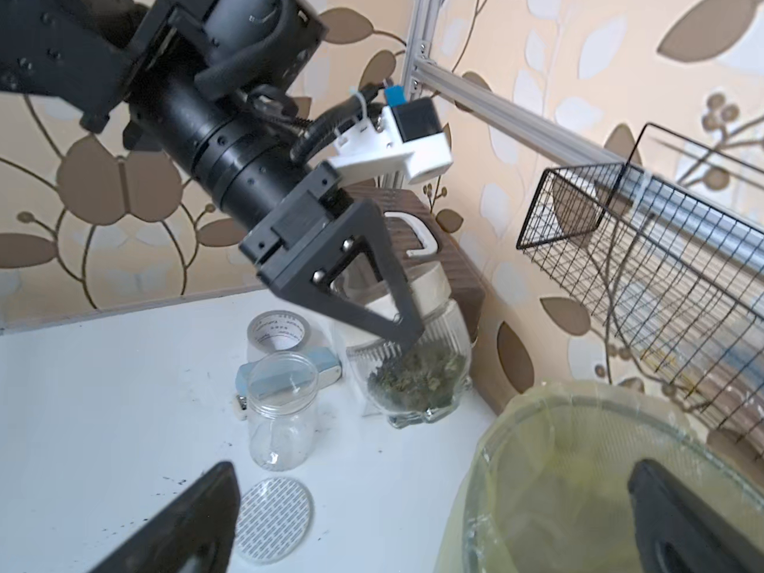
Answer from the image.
Measured across, the jar located at <281, 387> comes to 8.5 cm.
The range from the camera to the jar located at <281, 387> is 51.6 cm.
